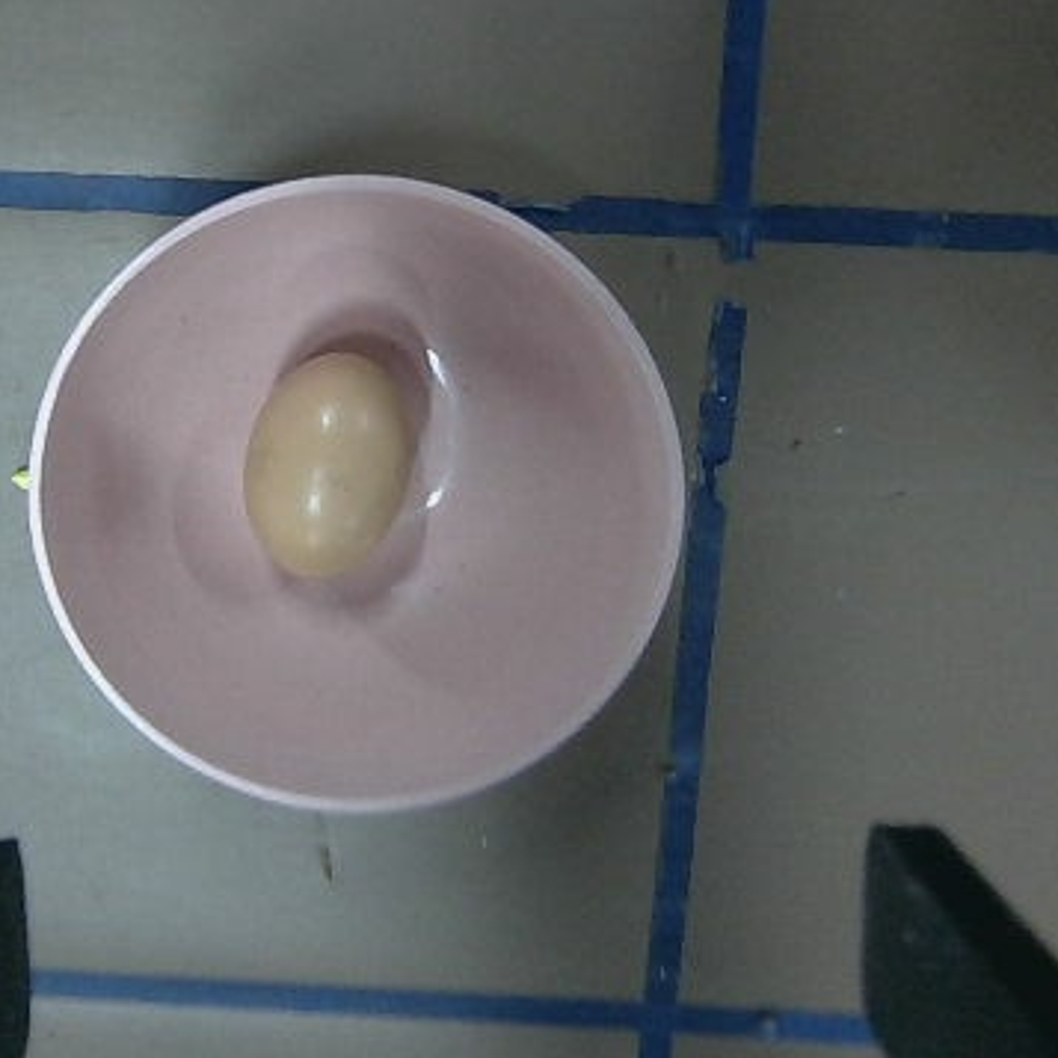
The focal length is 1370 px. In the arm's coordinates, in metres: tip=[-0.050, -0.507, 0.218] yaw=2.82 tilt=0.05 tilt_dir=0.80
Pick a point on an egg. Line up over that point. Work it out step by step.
Egg: pixel (330, 446)
Going straight down, the gripper lands at: (398, 490)
Error right in the image ≈ -0.017 m
Error up in the image ≈ 0.012 m
Image right, in the arm's axes = (cos(yaw), sin(yaw)) = (cos(2.82), sin(2.82)) = (-0.949, 0.316)
Image up, in the arm's axes = (-sin(yaw), cos(yaw)) = (-0.316, -0.949)
Move = error right * image right + error up * image up = -0.017 * (-0.949, 0.316) + 0.012 * (-0.316, -0.949) = (0.012, -0.017) m
Target = tip + move = (-0.050, -0.507) + (0.012, -0.017) = (-0.038, -0.524) m
Distance to move = sqrt(0.012^2 + (-0.017)^2) = 0.021 m
Lined up to begin with (within 0.02 m)? 0.021 >= 0.02, so no
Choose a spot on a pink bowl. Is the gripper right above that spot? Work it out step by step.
Pink bowl: pixel (401, 683)
Going straight down, the gripper lands at: (398, 490)
Error right in the image ≈ 0.000 m
Error up in the image ≈ -0.050 m
Image right, in the arm's axes = (cos(yaw), sin(yaw)) = (cos(2.82), sin(2.82)) = (-0.949, 0.316)
Image up, in the arm's axes = (-sin(yaw), cos(yaw)) = (-0.316, -0.949)
Move = error right * image right + error up * image up = 0.000 * (-0.949, 0.316) + (-0.050) * (-0.316, -0.949) = (0.016, 0.047) m
Target = tip + move = (-0.050, -0.507) + (0.016, 0.047) = (-0.034, -0.460) m
Distance to move = sqrt(0.016^2 + 0.047^2) = 0.050 m
Lined up (within 0.02 m)? 0.050 >= 0.02, so no
